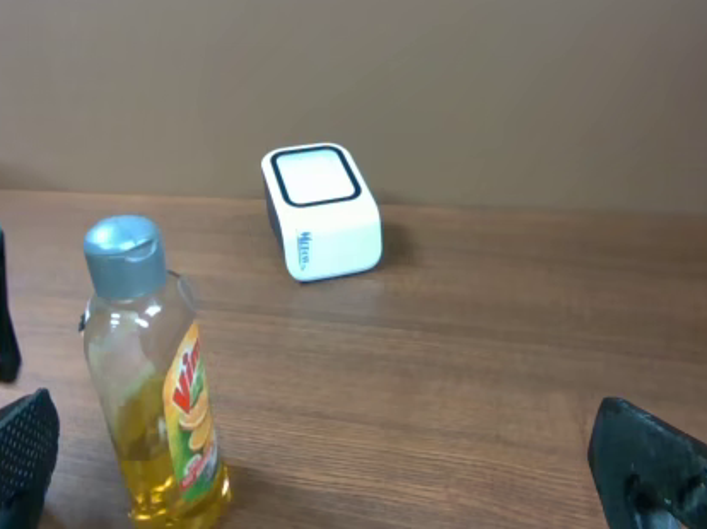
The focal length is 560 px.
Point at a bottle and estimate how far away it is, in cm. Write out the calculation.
Pixel: (142, 331)
Edge pixels: (94, 385), (202, 364)
Apparent span = sqrt((202 - 94)^2 + (385 - 364)^2) = 110 px
True span: about 4.6 cm
Depth = focal length * true span / apparent span = 560 * 4.6 / 110 = 23.4 cm
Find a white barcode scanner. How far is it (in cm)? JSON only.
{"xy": [323, 210], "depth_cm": 48.3}
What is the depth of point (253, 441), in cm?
33.3
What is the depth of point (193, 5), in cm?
57.9
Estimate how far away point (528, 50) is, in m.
0.530
